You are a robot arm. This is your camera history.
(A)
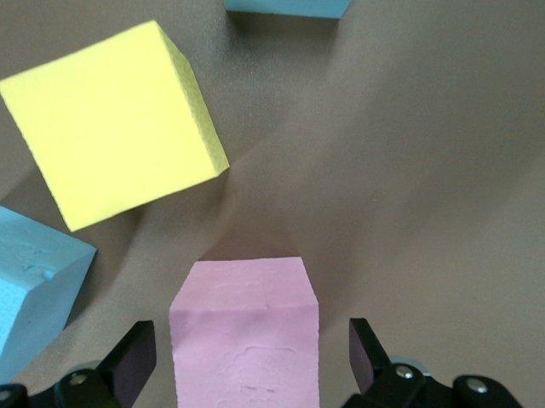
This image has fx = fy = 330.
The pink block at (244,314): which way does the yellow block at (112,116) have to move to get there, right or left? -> right
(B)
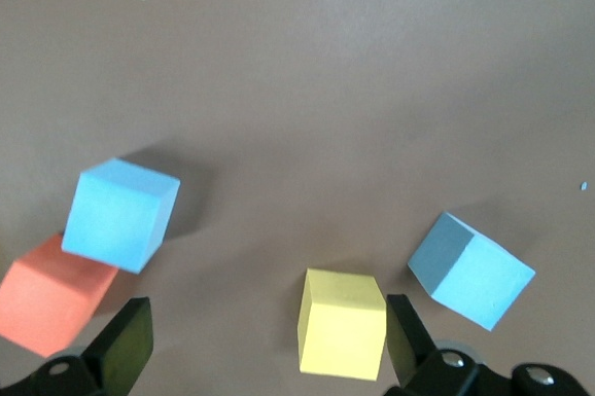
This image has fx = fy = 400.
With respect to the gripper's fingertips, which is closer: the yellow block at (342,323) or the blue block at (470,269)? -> yellow block
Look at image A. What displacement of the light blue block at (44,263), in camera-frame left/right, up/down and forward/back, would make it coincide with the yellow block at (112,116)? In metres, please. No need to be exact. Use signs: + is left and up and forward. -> [-0.05, +0.06, -0.03]
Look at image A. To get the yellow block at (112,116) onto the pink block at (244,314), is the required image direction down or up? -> down
